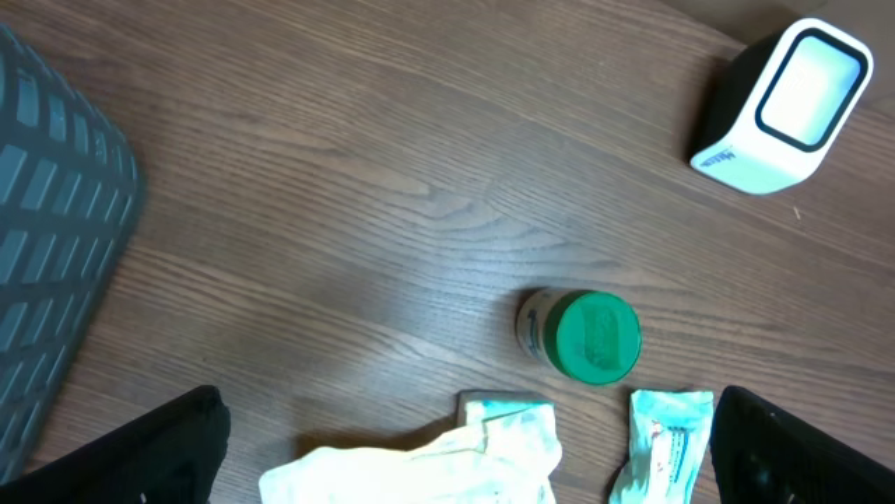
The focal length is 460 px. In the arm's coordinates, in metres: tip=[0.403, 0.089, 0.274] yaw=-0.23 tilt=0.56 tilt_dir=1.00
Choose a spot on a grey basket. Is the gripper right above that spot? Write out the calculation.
Grey basket: pixel (73, 184)
Where the gripper would land: (377, 318)
Error right in the picture ≈ -0.160 m
Error up in the picture ≈ 0.077 m
Picture right, in the arm's axes = (cos(yaw), sin(yaw)) = (cos(-0.23), sin(-0.23)) = (0.974, -0.228)
Picture up, in the arm's axes = (-sin(yaw), cos(yaw)) = (0.228, 0.974)
Move = error right × picture right + error up × picture up = -0.160 × (0.974, -0.228) + 0.077 × (0.228, 0.974) = (-0.138, 0.111) m
New position = tip + move = (0.403, 0.089) + (-0.138, 0.111) = (0.265, 0.200) m
Length of the move = √((-0.138)² + 0.111²) = 0.177 m
Lined up (within 0.02 m)? 0.177 ≥ 0.02, so no
